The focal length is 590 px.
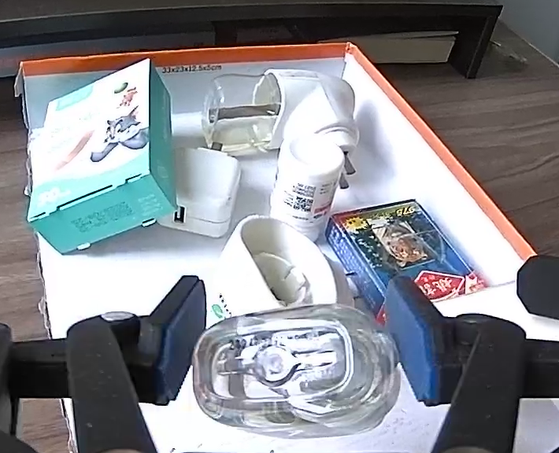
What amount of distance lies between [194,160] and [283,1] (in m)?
0.141

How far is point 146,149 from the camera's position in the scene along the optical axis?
267 millimetres

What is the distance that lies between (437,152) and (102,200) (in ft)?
0.615

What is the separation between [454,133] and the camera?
0.432 m

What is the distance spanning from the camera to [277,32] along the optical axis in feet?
1.305

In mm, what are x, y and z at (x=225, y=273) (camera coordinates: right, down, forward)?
(-21, 19, 231)

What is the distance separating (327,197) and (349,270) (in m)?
0.040

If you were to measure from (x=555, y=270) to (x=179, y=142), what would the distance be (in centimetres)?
25.2

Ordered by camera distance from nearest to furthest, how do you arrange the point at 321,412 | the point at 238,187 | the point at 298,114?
1. the point at 321,412
2. the point at 238,187
3. the point at 298,114

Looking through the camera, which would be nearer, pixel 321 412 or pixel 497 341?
pixel 497 341

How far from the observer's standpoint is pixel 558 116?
0.481 m

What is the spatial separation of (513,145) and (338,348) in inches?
14.29

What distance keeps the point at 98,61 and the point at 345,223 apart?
6.95 inches

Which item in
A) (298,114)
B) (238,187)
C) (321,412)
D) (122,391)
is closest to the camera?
(122,391)

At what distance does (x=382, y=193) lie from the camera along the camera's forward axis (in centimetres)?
36.0

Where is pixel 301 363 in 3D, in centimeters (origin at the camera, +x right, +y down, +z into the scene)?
(0.4, 2.9, 12.4)

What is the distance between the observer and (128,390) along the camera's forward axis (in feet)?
0.267

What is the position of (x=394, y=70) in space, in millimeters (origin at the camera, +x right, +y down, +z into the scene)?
(99, -132, 483)

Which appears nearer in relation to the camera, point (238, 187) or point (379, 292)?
point (379, 292)

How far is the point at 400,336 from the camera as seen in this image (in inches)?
4.94

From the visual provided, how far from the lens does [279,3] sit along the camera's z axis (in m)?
0.372

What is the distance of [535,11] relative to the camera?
790 millimetres

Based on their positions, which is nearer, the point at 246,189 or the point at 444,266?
the point at 444,266
